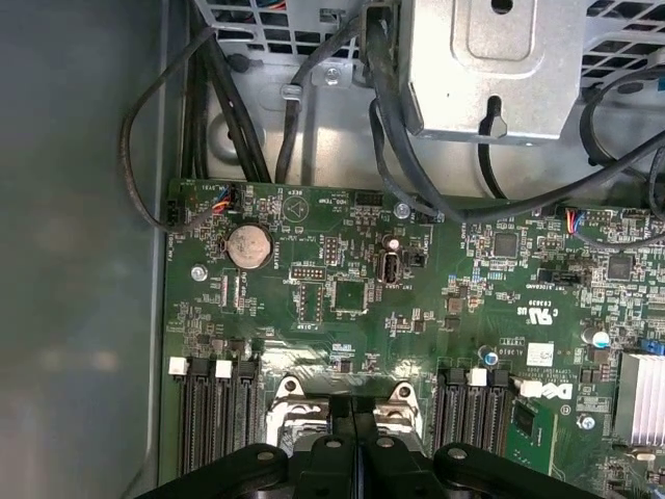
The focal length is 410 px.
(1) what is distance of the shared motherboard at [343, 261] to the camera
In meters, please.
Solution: 0.198 m.
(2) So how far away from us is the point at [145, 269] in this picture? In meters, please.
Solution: 0.182 m.
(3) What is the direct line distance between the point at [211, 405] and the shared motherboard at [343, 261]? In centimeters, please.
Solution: 9.4 cm.
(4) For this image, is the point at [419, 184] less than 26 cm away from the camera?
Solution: Yes.
